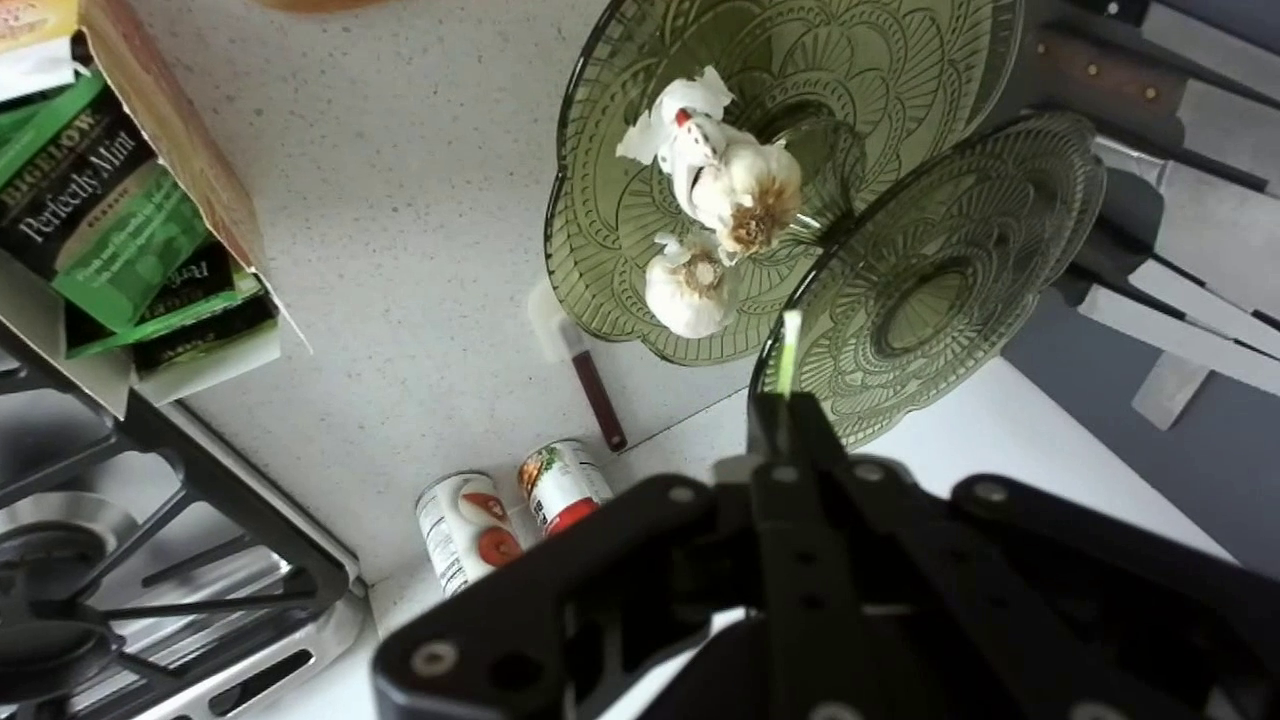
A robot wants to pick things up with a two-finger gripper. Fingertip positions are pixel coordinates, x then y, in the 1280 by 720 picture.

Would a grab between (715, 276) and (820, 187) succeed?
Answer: No

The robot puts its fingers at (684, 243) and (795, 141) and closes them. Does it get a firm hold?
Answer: Yes

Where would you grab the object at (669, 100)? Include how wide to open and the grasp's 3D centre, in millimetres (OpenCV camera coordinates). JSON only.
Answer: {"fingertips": [[672, 223], [785, 109]], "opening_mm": 73, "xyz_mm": [39, -92, 345]}

